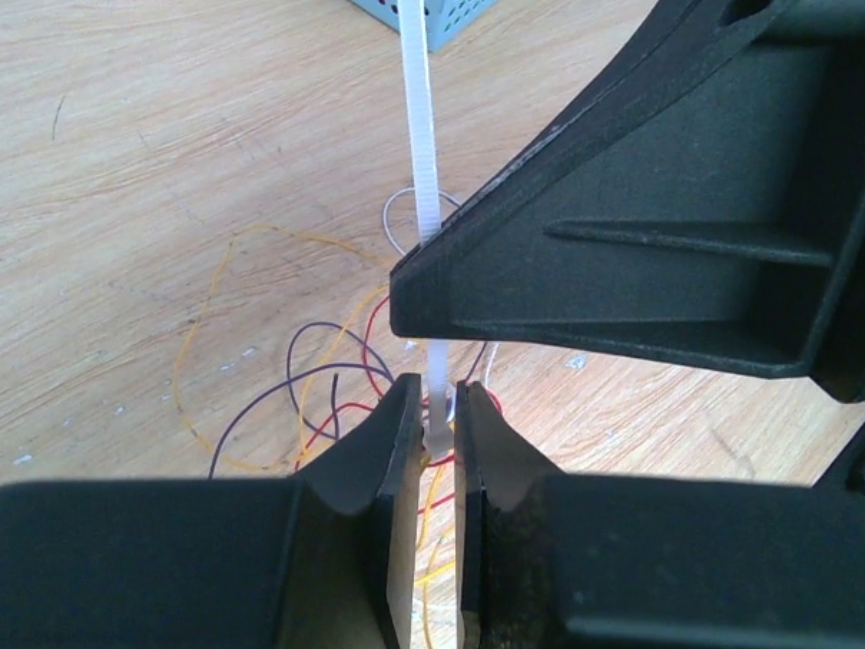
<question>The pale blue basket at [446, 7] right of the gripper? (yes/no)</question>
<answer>Yes</answer>
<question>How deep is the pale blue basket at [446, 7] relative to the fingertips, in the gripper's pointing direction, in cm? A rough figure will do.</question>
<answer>About 41 centimeters</answer>
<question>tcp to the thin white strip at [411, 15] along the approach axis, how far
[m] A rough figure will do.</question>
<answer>About 0.04 meters</answer>
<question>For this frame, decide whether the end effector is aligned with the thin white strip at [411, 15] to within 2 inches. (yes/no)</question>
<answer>No</answer>
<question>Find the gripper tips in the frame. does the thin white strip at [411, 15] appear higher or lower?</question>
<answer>Higher</answer>
